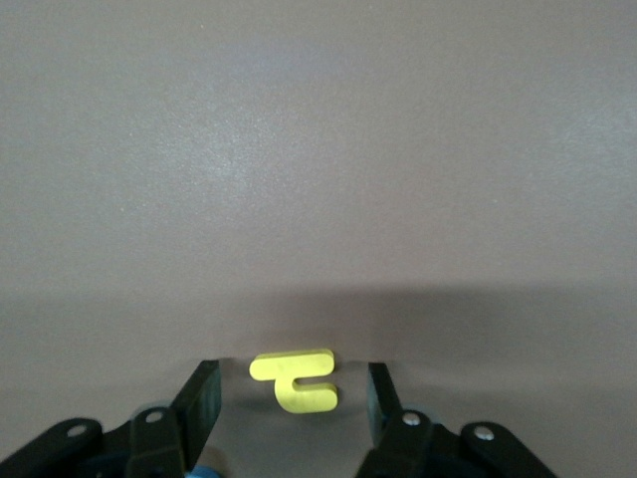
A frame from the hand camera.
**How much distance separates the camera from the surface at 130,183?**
6.4 inches

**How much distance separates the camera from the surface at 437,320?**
6.2 inches

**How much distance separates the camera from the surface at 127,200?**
6.4 inches

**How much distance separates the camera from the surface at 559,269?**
6.1 inches

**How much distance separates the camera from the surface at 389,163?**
6.2 inches

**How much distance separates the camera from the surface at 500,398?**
6.2 inches

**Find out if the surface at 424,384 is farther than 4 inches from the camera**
yes

